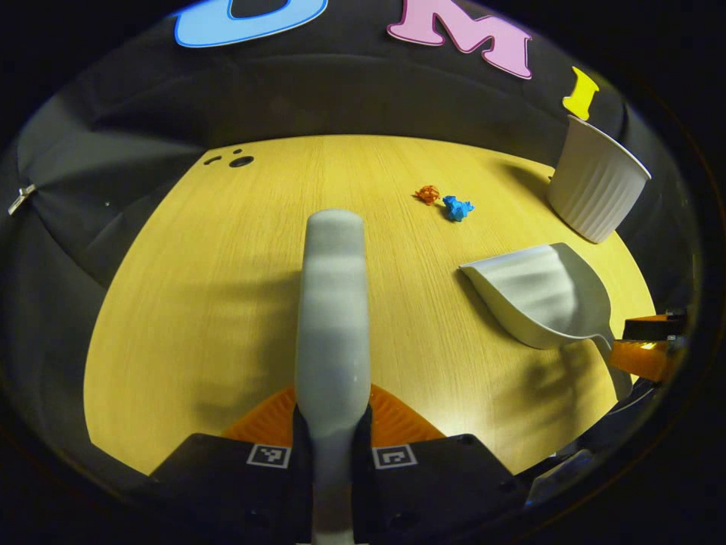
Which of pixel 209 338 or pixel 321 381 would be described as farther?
pixel 209 338

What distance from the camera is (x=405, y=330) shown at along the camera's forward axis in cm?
21.9

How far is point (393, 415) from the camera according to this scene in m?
0.098

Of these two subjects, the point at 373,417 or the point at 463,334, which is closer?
the point at 373,417

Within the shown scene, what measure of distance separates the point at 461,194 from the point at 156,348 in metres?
0.500

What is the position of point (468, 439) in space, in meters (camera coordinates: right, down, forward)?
(0.044, 0.071, 0.066)

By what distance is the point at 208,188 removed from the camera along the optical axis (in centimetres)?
34.9

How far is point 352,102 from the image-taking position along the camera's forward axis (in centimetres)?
41.1

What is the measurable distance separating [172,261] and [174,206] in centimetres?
16.1

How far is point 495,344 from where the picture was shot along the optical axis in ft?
0.699

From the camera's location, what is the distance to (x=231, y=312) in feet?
0.696

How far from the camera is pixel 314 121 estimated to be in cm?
45.1

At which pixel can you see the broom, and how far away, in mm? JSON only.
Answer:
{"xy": [331, 303], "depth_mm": 123}

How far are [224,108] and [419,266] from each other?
546 mm

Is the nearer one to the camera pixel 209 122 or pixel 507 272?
pixel 507 272

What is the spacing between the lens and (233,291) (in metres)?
0.228

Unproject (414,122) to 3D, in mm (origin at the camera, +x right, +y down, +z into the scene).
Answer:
(139, -411, 474)

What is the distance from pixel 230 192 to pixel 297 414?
0.385 m
